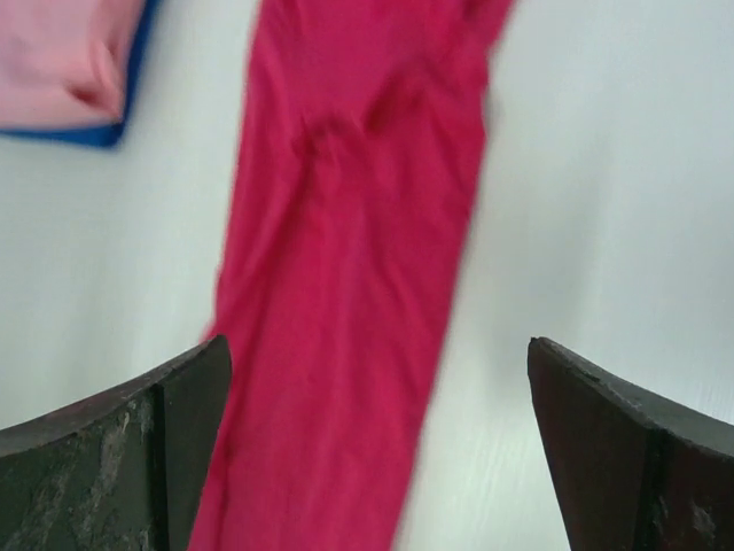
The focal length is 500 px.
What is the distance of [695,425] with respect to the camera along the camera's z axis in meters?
0.080

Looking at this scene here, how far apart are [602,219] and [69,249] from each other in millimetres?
490

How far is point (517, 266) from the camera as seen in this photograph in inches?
12.15

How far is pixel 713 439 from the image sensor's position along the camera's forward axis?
72 millimetres

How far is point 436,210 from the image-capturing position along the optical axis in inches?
12.89

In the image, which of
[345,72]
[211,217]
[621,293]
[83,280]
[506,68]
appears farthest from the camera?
[83,280]

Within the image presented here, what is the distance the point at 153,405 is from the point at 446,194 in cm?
25.7

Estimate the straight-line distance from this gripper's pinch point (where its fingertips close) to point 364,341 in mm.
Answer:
189

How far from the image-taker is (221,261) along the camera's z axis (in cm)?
40.8

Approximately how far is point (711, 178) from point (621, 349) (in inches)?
4.26

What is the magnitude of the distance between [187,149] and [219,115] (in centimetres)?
4.4

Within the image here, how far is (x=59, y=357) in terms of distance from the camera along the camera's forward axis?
0.494 m

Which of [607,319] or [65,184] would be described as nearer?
[607,319]

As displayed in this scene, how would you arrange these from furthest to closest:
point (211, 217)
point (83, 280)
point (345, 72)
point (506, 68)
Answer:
1. point (83, 280)
2. point (211, 217)
3. point (345, 72)
4. point (506, 68)

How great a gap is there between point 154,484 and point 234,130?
1.229 ft

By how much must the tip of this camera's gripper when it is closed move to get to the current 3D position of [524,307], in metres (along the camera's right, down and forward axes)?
(0.095, -0.002, 0.155)

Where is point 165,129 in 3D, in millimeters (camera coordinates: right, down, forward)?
(-186, -135, 468)

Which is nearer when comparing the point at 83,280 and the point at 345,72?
the point at 345,72

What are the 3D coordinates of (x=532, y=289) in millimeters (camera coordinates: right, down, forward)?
(103, 9, 303)

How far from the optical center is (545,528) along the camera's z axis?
0.926 feet

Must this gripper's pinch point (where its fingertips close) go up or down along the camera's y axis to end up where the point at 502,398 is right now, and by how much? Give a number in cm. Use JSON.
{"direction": "down", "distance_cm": 5.5}

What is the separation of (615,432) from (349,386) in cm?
25.8

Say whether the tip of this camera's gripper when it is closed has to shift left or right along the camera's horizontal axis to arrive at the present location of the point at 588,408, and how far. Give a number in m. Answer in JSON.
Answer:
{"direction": "right", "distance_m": 0.043}

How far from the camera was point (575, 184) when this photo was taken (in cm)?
29.9

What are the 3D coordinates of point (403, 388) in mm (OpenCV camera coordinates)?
(24, 74, 323)

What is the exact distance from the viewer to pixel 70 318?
494 mm
